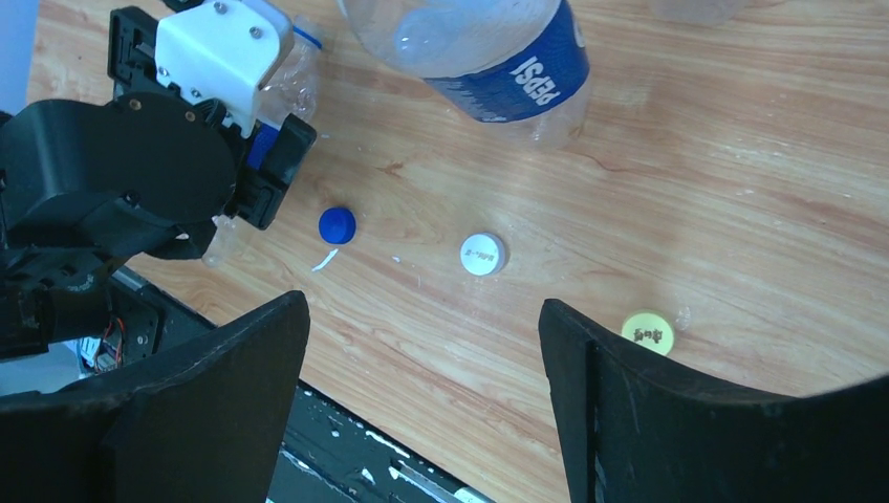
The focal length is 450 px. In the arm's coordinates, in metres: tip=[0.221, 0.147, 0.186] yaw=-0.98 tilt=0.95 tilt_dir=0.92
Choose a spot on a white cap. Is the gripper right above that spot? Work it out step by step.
White cap: at (482, 252)
Where the gripper would land: (540, 275)
Offset right in the image ~ -0.036 m
Offset up in the image ~ 0.016 m
Image right, in the arm's axes = (cos(yaw), sin(yaw)) = (cos(-0.98), sin(-0.98)) = (0.557, -0.830)
Image up, in the arm's axes = (-sin(yaw), cos(yaw)) = (0.830, 0.557)
Move = offset right * image right + offset up * image up = -0.036 * (0.557, -0.830) + 0.016 * (0.830, 0.557) = (-0.007, 0.039) m
Target = tip + move = (0.221, 0.147) + (-0.007, 0.039) = (0.214, 0.186) m
Length of the move = sqrt((-0.007)**2 + 0.039**2) = 0.040 m
Lined up (within 0.02 m)? 0.040 >= 0.02, so no
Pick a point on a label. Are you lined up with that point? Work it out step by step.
Label: at (514, 91)
Where the gripper would land: (540, 275)
Offset right in the image ~ 0.014 m, after correcting for the viewing angle (in raw pixels, the point is left of the landing spot)
Offset up in the image ~ 0.089 m
Image right, in the arm's axes = (cos(yaw), sin(yaw)) = (cos(-0.98), sin(-0.98)) = (0.557, -0.830)
Image up, in the arm's axes = (-sin(yaw), cos(yaw)) = (0.830, 0.557)
Move = offset right * image right + offset up * image up = 0.014 * (0.557, -0.830) + 0.089 * (0.830, 0.557) = (0.082, 0.038) m
Target = tip + move = (0.221, 0.147) + (0.082, 0.038) = (0.303, 0.185) m
Length of the move = sqrt(0.082**2 + 0.038**2) = 0.090 m
Lined up (within 0.02 m)? 0.090 >= 0.02, so no
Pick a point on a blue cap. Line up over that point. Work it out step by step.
Blue cap: at (338, 224)
Where the gripper would land: (540, 275)
Offset right in the image ~ -0.160 m
Offset up in the image ~ 0.039 m
Image right, in the arm's axes = (cos(yaw), sin(yaw)) = (cos(-0.98), sin(-0.98)) = (0.557, -0.830)
Image up, in the arm's axes = (-sin(yaw), cos(yaw)) = (0.830, 0.557)
Move = offset right * image right + offset up * image up = -0.160 * (0.557, -0.830) + 0.039 * (0.830, 0.557) = (-0.057, 0.155) m
Target = tip + move = (0.221, 0.147) + (-0.057, 0.155) = (0.164, 0.302) m
Length of the move = sqrt((-0.057)**2 + 0.155**2) = 0.165 m
Lined up before moving (within 0.02 m)? 0.165 >= 0.02, so no
